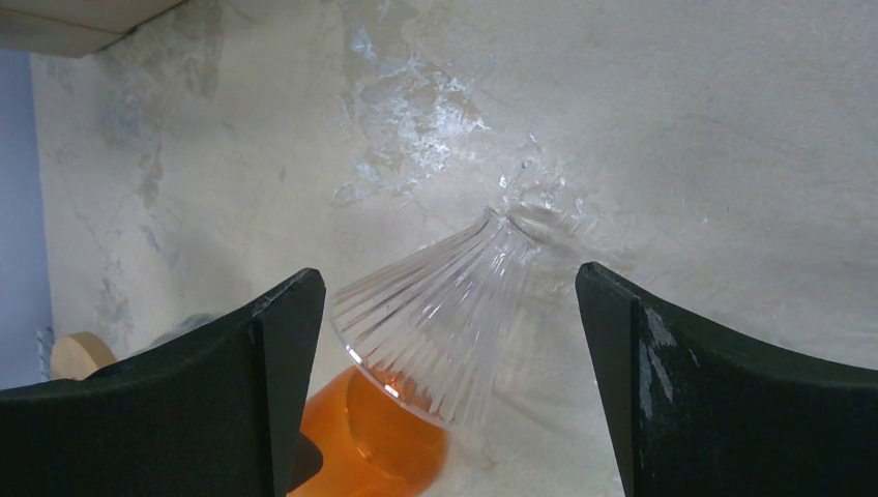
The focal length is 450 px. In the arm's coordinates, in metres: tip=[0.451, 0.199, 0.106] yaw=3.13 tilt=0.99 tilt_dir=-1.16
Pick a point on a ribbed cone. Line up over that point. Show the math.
Ribbed cone: pixel (425, 315)
Going straight down, the gripper lands at: (538, 315)
Error right in the picture: about -0.070 m
Error up in the picture: about -0.003 m
Picture right, in the arm's axes = (cos(yaw), sin(yaw)) = (cos(3.13), sin(3.13)) = (-1.000, 0.012)
Picture up, in the arm's axes = (-sin(yaw), cos(yaw)) = (-0.012, -1.000)
Move = error right * picture right + error up * picture up = -0.070 * (-1.000, 0.012) + (-0.003) * (-0.012, -1.000) = (0.070, 0.002) m
New position = tip + move = (0.451, 0.199) + (0.070, 0.002) = (0.521, 0.201) m
Distance to move = sqrt(0.070^2 + 0.002^2) = 0.070 m
Lined up before the move (within 0.02 m)? 0.070 >= 0.02, so no
